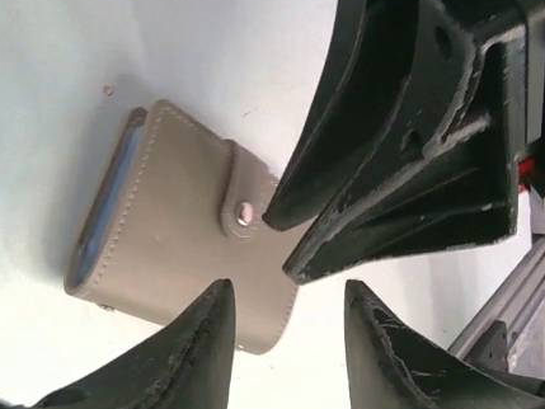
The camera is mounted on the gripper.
- the spot at <276, 83> z-depth: 11.0 inches
- the spot at <305, 135> z-depth: 7.5 inches
- the spot at <311, 277> z-depth: 7.7 inches
- the spot at <225, 227> z-depth: 8.8 inches
- the spot at <33, 261> z-depth: 7.3 inches
